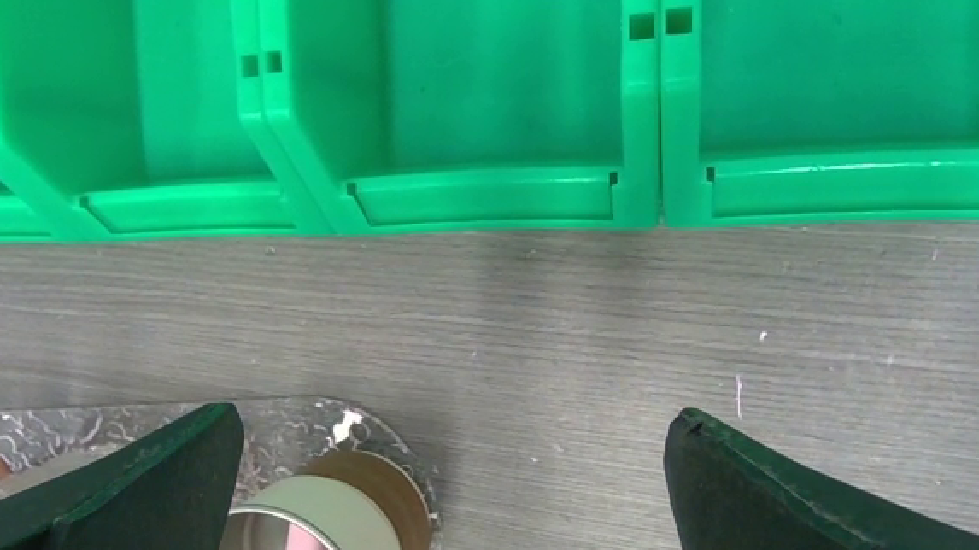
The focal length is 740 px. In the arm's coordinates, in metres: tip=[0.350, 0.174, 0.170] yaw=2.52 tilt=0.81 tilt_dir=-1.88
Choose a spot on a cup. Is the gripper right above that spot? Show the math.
Cup: at (351, 497)
Going straight down, the gripper lands at: (570, 333)
Error right in the image ≈ -0.073 m
Error up in the image ≈ -0.058 m
Image right, in the arm's axes = (cos(yaw), sin(yaw)) = (cos(2.52), sin(2.52)) = (-0.813, 0.582)
Image up, in the arm's axes = (-sin(yaw), cos(yaw)) = (-0.582, -0.813)
Move = error right × image right + error up × image up = -0.073 × (-0.813, 0.582) + (-0.058) × (-0.582, -0.813) = (0.093, 0.005) m
New position = tip + move = (0.350, 0.174) + (0.093, 0.005) = (0.443, 0.179) m
Distance to move = √(0.093² + 0.005²) = 0.093 m
Lined up (within 0.02 m)? 0.093 ≥ 0.02, so no
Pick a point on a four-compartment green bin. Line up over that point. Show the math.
Four-compartment green bin: at (40, 76)
Going straight down, the gripper lands at: (570, 333)
Error right in the image ≈ -0.194 m
Error up in the image ≈ 0.101 m
Image right, in the arm's axes = (cos(yaw), sin(yaw)) = (cos(2.52), sin(2.52)) = (-0.813, 0.582)
Image up, in the arm's axes = (-sin(yaw), cos(yaw)) = (-0.582, -0.813)
Move = error right × image right + error up × image up = -0.194 × (-0.813, 0.582) + 0.101 × (-0.582, -0.813) = (0.099, -0.195) m
New position = tip + move = (0.350, 0.174) + (0.099, -0.195) = (0.449, -0.021) m
Distance to move = √(0.099² + (-0.195)²) = 0.219 m
Lined up already (within 0.02 m)? 0.219 ≥ 0.02, so no
